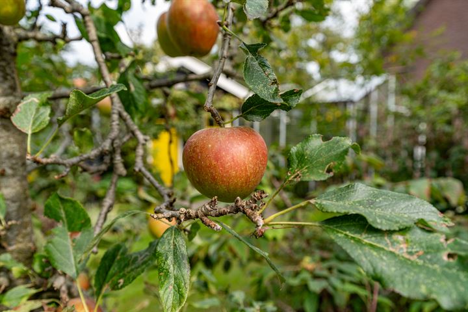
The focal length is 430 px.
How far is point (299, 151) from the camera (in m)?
0.390
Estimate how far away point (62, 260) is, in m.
0.442
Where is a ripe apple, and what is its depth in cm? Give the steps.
Position in the image: (225, 162)
Edge pixels: (183, 164), (267, 159)
Apparent size = sqrt((267 - 183)^2 + (164 - 159)^2) = 84 px
Actual size ≈ 7.2 cm
Distance = focal length * actual size / apparent size = 430 * 7.2 / 84 = 36.9 cm
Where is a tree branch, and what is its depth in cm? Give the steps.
Position in the image: (218, 211)
Edge pixels: (152, 216), (262, 205)
Apparent size = sqrt((262 - 152)^2 + (216 - 205)^2) = 111 px
Actual size ≈ 8.2 cm
Distance = focal length * actual size / apparent size = 430 * 8.2 / 111 = 31.8 cm
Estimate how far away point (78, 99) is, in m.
0.367
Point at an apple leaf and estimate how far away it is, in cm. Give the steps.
Position in the image: (381, 207)
Edge pixels: (314, 199), (450, 222)
Apparent size = sqrt((450 - 314)^2 + (222 - 199)^2) = 138 px
Actual size ≈ 10.2 cm
Distance = focal length * actual size / apparent size = 430 * 10.2 / 138 = 31.8 cm
